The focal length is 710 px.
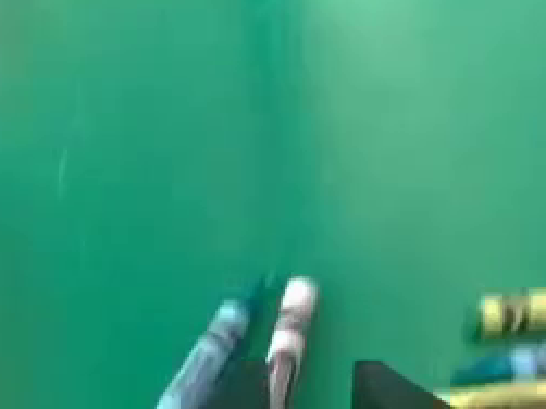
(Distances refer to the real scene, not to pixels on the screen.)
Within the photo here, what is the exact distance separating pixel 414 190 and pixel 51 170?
11.6cm

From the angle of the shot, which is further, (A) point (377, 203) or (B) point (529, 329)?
(A) point (377, 203)

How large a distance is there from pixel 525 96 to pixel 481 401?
105mm

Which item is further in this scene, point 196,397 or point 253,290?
point 253,290

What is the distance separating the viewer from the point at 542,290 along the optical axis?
0.599 ft

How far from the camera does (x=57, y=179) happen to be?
0.744 ft

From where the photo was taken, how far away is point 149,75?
25.3cm

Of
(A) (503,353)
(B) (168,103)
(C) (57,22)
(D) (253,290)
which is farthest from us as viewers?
(C) (57,22)

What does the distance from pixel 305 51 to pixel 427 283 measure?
101 millimetres

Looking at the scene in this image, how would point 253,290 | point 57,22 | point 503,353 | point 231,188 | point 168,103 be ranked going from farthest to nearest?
point 57,22 → point 168,103 → point 231,188 → point 253,290 → point 503,353

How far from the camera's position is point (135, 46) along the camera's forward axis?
263 millimetres

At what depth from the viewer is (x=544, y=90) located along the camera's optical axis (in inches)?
8.88

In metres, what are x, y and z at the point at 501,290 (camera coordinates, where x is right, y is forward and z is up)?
(0.059, 0.184, -0.023)

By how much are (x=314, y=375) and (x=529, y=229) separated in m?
0.072

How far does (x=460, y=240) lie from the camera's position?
195 mm

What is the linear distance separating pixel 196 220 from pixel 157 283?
0.024 metres

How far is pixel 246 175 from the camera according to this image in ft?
0.717

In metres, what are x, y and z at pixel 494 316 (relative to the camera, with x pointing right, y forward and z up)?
(0.054, 0.173, -0.028)

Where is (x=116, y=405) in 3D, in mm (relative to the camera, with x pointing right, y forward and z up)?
(-40, 176, -52)

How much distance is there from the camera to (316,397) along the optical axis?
0.172 metres

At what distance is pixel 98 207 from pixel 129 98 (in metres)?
0.047

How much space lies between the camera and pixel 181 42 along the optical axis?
0.261 meters

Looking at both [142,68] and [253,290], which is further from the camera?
[142,68]
